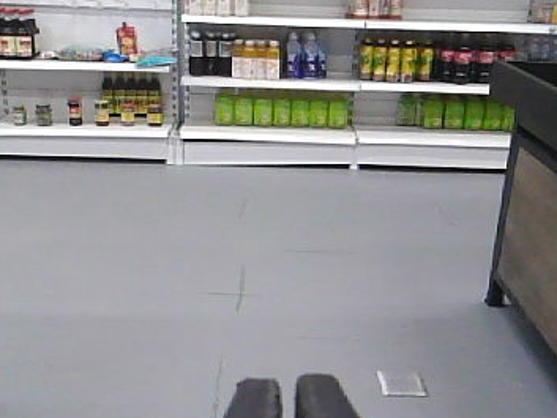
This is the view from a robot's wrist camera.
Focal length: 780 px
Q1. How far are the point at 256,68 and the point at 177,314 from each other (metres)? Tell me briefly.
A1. Around 1.9 meters, point to point.

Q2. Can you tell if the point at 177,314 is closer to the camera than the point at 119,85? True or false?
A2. True

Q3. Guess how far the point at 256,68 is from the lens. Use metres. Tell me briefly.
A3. Depth: 4.0 meters.

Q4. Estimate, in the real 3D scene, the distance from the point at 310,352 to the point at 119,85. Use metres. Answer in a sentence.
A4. That's roughly 2.5 meters.

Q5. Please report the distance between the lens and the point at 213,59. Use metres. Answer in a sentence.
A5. The depth is 4.1 meters.

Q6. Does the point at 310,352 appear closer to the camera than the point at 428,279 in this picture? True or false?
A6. True

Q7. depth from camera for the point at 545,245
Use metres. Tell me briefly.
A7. About 2.0 meters from the camera.

